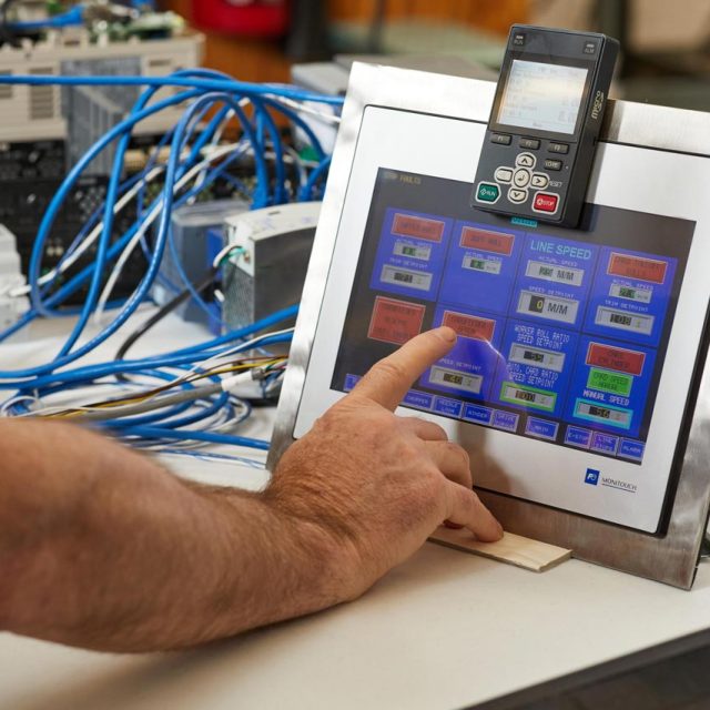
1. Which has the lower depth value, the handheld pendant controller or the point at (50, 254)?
The handheld pendant controller, it seems.
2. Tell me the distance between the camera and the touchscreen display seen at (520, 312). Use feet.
Approximately 4.0 feet.
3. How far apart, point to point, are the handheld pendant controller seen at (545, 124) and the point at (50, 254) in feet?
Roughly 2.2 feet in a straight line.
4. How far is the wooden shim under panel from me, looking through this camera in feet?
Roughly 4.0 feet from the viewpoint.
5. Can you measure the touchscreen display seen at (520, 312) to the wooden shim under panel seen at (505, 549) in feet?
Somewhere around 0.6 feet.
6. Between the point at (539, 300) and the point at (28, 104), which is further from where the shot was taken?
It would be the point at (28, 104).
